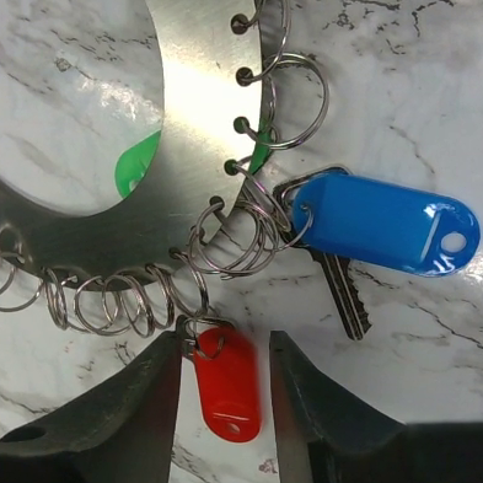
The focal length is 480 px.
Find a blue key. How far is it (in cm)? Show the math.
Location: (420, 232)
Endpoints: (295, 201), (476, 248)
Size in the image = √((476 − 295)² + (248 − 201)²) = 187 px
Real size ≈ 4.8 cm
Depth = focal length × real size / size in the image = 480 × 4.8 / 187 = 12.3 cm
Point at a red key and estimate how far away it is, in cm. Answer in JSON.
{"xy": [227, 373], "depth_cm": 16.4}
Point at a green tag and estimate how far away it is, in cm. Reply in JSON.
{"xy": [132, 167], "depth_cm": 14.2}
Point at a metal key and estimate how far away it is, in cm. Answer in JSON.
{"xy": [353, 312], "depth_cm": 14.3}
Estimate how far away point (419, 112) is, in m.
0.116
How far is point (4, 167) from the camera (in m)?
0.163
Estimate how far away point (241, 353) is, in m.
0.160
